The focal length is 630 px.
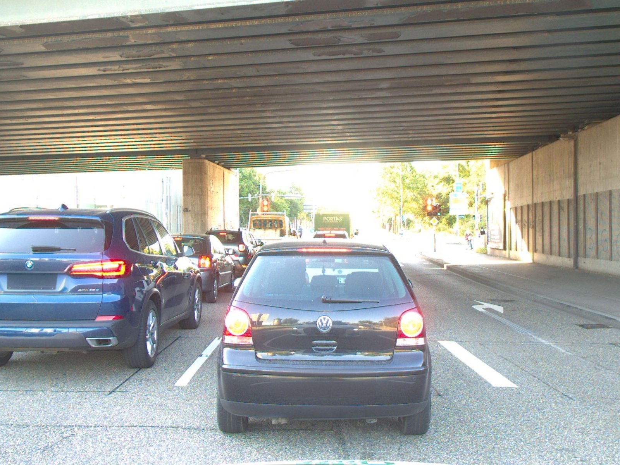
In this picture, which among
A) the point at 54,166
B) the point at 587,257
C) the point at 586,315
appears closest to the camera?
the point at 586,315

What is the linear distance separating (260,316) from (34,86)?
13684 mm

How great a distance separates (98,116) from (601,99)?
15388 millimetres

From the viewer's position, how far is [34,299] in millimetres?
6194

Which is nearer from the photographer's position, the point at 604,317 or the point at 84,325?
the point at 84,325

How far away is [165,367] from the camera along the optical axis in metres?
7.20

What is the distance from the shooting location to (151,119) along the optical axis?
20.7 metres

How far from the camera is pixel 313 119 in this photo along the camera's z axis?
21.0 metres

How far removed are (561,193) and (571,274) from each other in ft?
16.9

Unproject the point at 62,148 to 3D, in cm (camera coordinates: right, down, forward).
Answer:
(-1109, -357, 2802)

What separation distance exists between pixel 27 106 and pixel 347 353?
55.3 feet

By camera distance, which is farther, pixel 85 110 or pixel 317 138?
pixel 317 138

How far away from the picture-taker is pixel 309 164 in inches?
1435

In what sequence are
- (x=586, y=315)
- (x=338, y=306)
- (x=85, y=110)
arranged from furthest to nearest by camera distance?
(x=85, y=110)
(x=586, y=315)
(x=338, y=306)

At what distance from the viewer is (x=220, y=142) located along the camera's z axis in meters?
26.7

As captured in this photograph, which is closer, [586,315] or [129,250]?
[129,250]

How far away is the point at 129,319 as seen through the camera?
20.9ft

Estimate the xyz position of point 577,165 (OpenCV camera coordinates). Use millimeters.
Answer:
(9247, -2215, 21608)

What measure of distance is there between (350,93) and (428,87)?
211 cm

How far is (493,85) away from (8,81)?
12.1 meters

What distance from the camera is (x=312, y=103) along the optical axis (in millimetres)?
18396

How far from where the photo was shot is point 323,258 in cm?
464

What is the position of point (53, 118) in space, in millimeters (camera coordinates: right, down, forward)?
(-8318, -3522, 20282)
